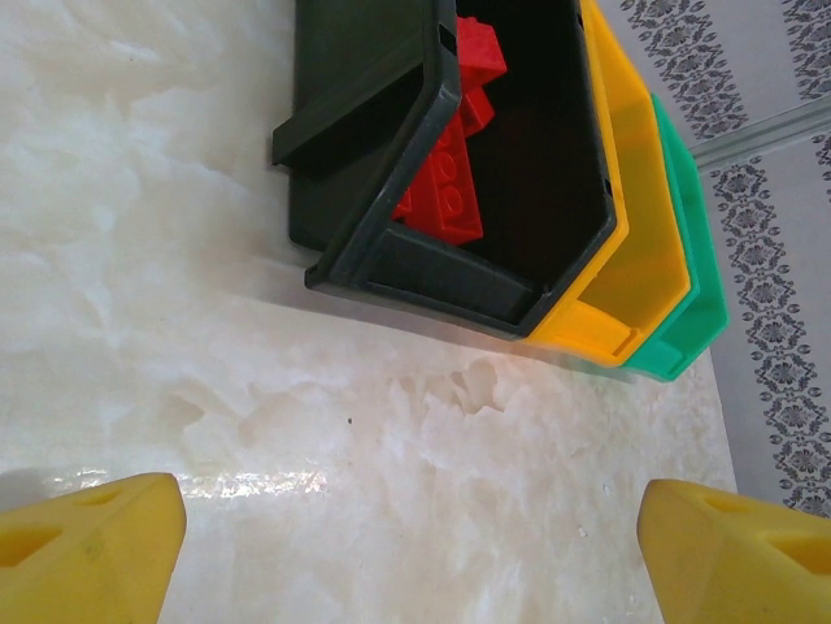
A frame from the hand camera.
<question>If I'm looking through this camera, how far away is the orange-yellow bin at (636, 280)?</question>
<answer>31.6 centimetres</answer>
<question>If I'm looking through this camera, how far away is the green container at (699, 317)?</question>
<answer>39.7 centimetres</answer>
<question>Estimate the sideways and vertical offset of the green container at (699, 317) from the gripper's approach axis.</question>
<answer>22.6 centimetres to the right; 10.3 centimetres down</answer>
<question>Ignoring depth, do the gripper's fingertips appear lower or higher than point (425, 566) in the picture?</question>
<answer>higher</answer>
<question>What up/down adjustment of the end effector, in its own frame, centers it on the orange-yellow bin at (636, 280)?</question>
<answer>4.7 centimetres down</answer>
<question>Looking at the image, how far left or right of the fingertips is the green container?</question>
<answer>22.6 centimetres to the right</answer>
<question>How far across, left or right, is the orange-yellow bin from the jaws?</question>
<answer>14.0 centimetres to the right</answer>
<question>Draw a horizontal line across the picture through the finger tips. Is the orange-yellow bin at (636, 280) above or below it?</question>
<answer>above</answer>
